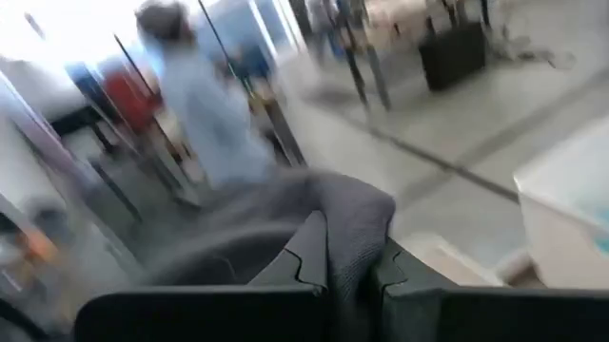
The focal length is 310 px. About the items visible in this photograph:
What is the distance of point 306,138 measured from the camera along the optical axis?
393.2 cm

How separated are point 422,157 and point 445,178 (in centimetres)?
38.2

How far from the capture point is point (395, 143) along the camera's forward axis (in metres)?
3.010

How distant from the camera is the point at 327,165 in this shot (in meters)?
3.152

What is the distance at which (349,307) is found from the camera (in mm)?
69

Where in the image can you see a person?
(206, 104)

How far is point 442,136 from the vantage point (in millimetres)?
2800

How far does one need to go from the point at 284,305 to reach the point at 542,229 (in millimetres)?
531

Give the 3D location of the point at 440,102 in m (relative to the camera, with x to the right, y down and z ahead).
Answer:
(1.463, -0.791, 3.372)

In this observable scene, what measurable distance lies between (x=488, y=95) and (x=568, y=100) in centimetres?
67.0

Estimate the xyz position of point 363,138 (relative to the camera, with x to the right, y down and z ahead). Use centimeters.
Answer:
(61.8, -38.9, 334.5)

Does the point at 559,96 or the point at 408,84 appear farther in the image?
the point at 408,84

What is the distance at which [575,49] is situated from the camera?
312.0 cm

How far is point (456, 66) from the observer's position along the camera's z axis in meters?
3.327

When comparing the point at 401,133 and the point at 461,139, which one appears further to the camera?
the point at 401,133

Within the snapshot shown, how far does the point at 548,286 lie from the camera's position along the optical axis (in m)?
0.501

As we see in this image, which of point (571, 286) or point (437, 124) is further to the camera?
point (437, 124)

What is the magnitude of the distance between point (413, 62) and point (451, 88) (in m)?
0.747
